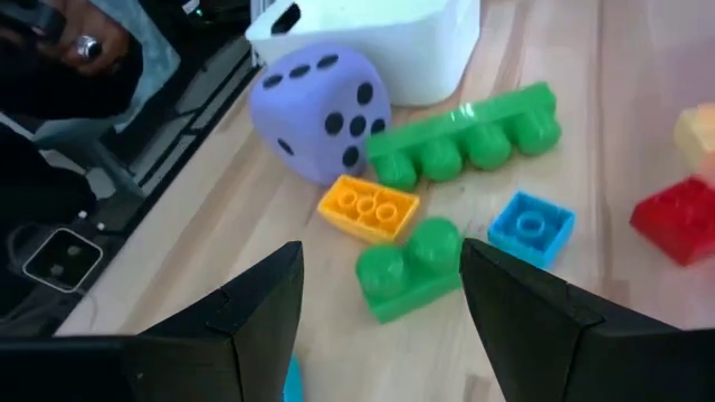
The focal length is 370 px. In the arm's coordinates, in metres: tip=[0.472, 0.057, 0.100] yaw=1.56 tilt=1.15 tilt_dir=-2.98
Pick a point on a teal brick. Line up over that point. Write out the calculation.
Teal brick: at (531, 227)
Going straight down, the gripper lands at: (452, 370)
Error right in the image ≈ 0.056 m
Error up in the image ≈ 0.060 m
Image right, in the arm's axes = (cos(yaw), sin(yaw)) = (cos(1.56), sin(1.56)) = (0.011, 1.000)
Image up, in the arm's axes = (-sin(yaw), cos(yaw)) = (-1.000, 0.011)
Move = error right × image right + error up × image up = 0.056 × (0.011, 1.000) + 0.060 × (-1.000, 0.011) = (-0.059, 0.057) m
Goal = tip + move = (0.472, 0.057) + (-0.059, 0.057) = (0.413, 0.114) m
Length of the move = √((-0.059)² + 0.057²) = 0.082 m
Lined up already (within 0.02 m)? 0.082 ≥ 0.02, so no
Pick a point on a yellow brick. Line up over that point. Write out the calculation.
Yellow brick: at (369, 209)
Going straight down, the gripper lands at: (452, 370)
Error right in the image ≈ -0.034 m
Error up in the image ≈ 0.100 m
Image right, in the arm's axes = (cos(yaw), sin(yaw)) = (cos(1.56), sin(1.56)) = (0.011, 1.000)
Image up, in the arm's axes = (-sin(yaw), cos(yaw)) = (-1.000, 0.011)
Move = error right × image right + error up × image up = -0.034 × (0.011, 1.000) + 0.100 × (-1.000, 0.011) = (-0.100, -0.033) m
Goal = tip + move = (0.472, 0.057) + (-0.100, -0.033) = (0.372, 0.024) m
Length of the move = √((-0.100)² + (-0.033)²) = 0.105 m
Lined up already (within 0.02 m)? 0.105 ≥ 0.02, so no
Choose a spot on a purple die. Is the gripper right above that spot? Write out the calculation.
Purple die: at (318, 112)
Going straight down, the gripper lands at: (452, 370)
Error right in the image ≈ -0.048 m
Error up in the image ≈ 0.140 m
Image right, in the arm's axes = (cos(yaw), sin(yaw)) = (cos(1.56), sin(1.56)) = (0.011, 1.000)
Image up, in the arm's axes = (-sin(yaw), cos(yaw)) = (-1.000, 0.011)
Move = error right × image right + error up × image up = -0.048 × (0.011, 1.000) + 0.140 × (-1.000, 0.011) = (-0.141, -0.046) m
Goal = tip + move = (0.472, 0.057) + (-0.141, -0.046) = (0.331, 0.011) m
Length of the move = √((-0.141)² + (-0.046)²) = 0.148 m
Lined up (within 0.02 m)? 0.148 ≥ 0.02, so no
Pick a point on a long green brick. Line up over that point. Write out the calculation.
Long green brick: at (464, 141)
Going straight down, the gripper lands at: (452, 370)
Error right in the image ≈ 0.037 m
Error up in the image ≈ 0.132 m
Image right, in the arm's axes = (cos(yaw), sin(yaw)) = (cos(1.56), sin(1.56)) = (0.011, 1.000)
Image up, in the arm's axes = (-sin(yaw), cos(yaw)) = (-1.000, 0.011)
Move = error right × image right + error up × image up = 0.037 × (0.011, 1.000) + 0.132 × (-1.000, 0.011) = (-0.132, 0.038) m
Goal = tip + move = (0.472, 0.057) + (-0.132, 0.038) = (0.340, 0.095) m
Length of the move = √((-0.132)² + 0.038²) = 0.137 m
Lined up already (within 0.02 m)? 0.137 ≥ 0.02, so no
